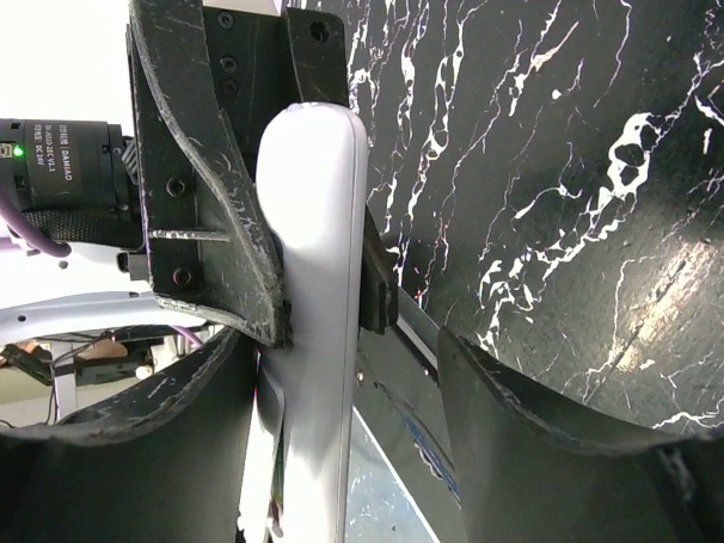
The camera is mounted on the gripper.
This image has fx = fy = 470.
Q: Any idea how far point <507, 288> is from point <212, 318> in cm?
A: around 24.0 cm
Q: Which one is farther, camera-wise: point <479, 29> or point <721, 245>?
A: point <479, 29>
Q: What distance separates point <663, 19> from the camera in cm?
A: around 22.8 cm
